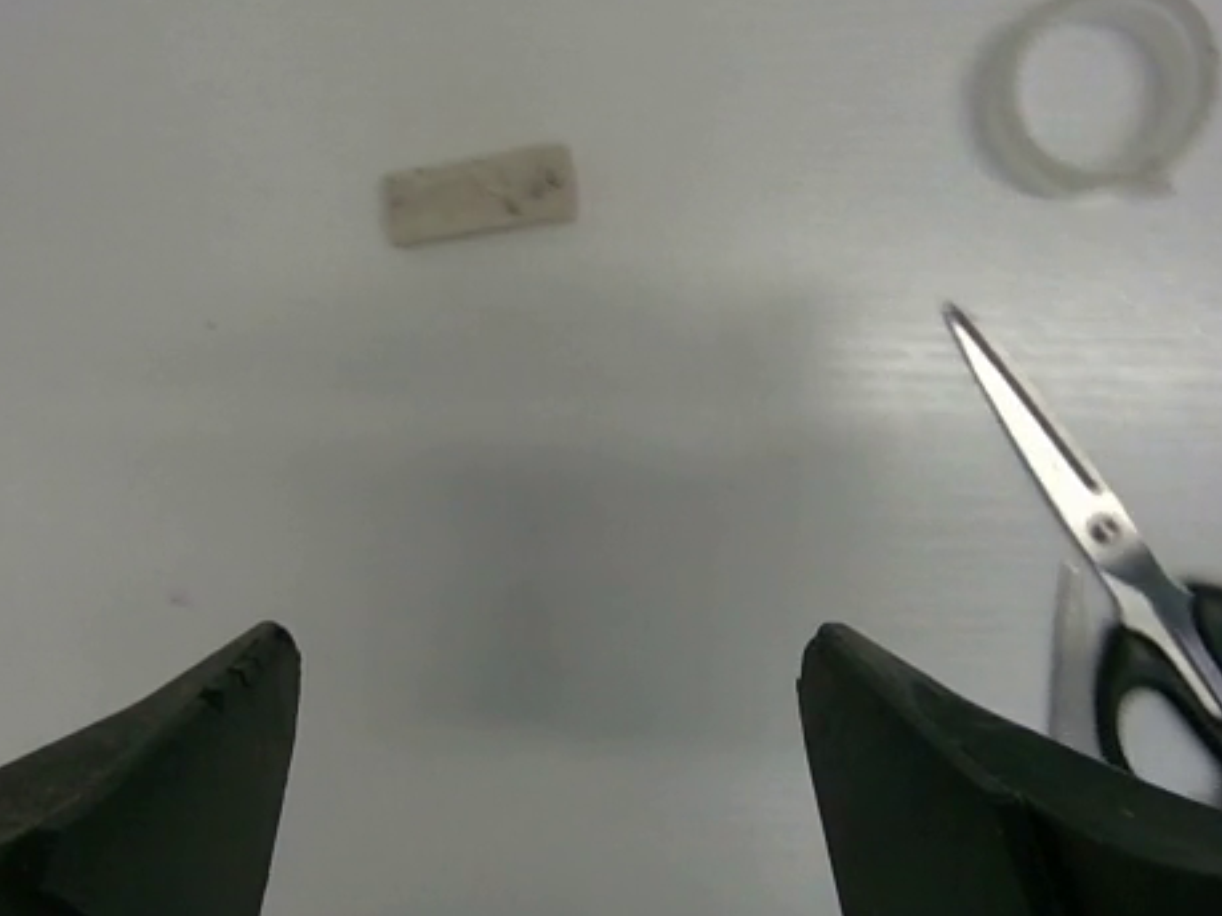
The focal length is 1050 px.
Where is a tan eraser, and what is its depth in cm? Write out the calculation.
Position in the image: (475, 195)
Endpoints: (383, 210), (575, 180)
Size in the image = √((575 - 383)² + (210 - 180)²) = 194 px
Physical size ≈ 5.7 cm
Distance from the camera = focal length × physical size / size in the image = 1050 × 5.7 / 194 = 30.9 cm
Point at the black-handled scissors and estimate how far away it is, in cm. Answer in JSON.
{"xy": [1159, 573], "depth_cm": 27.4}
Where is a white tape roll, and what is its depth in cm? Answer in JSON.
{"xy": [1095, 86], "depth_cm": 26.5}
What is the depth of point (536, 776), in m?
0.317
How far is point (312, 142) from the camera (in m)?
0.306
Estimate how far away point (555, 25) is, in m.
0.290
